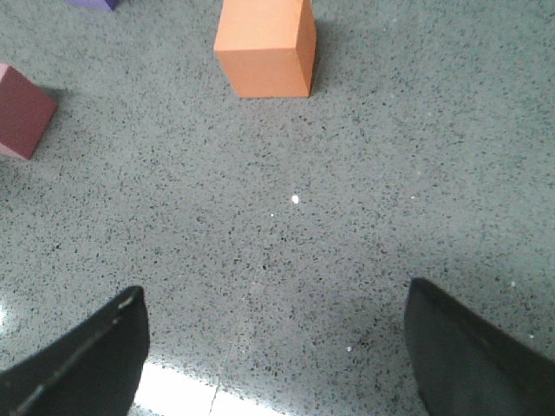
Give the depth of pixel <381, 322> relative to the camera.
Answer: Its depth is about 28cm.
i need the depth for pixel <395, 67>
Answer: It's roughly 34cm from the lens.
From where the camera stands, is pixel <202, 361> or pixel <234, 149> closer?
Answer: That's pixel <202, 361>.
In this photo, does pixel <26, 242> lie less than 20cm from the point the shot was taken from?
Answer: No.
